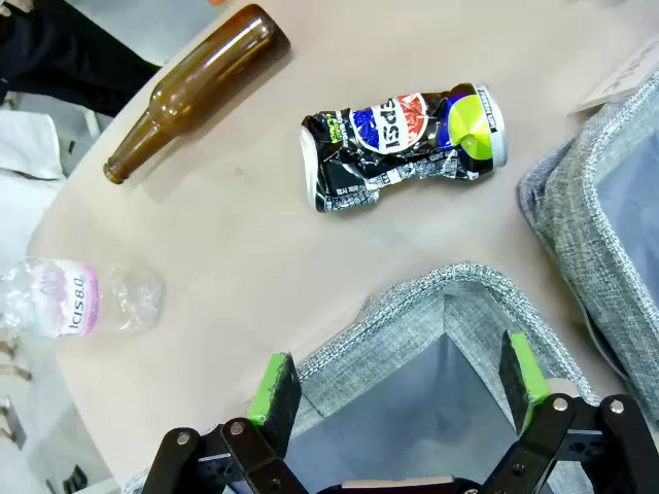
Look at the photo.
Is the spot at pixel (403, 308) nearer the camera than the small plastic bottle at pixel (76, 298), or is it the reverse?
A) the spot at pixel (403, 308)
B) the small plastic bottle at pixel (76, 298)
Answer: A
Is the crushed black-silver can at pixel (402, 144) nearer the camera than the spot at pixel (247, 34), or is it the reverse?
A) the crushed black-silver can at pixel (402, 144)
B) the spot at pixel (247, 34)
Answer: A
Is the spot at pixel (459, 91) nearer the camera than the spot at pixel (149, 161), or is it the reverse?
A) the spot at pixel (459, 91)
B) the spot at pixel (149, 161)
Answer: A
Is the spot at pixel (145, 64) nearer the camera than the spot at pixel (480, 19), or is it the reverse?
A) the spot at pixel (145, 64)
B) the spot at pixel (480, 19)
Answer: B
